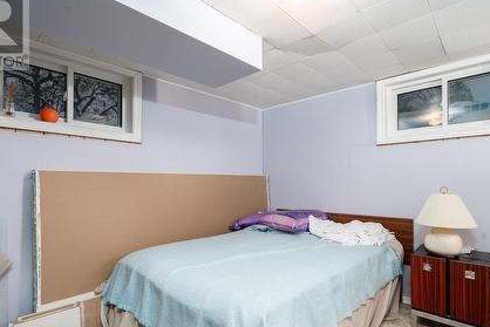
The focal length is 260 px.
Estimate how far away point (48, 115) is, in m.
2.19
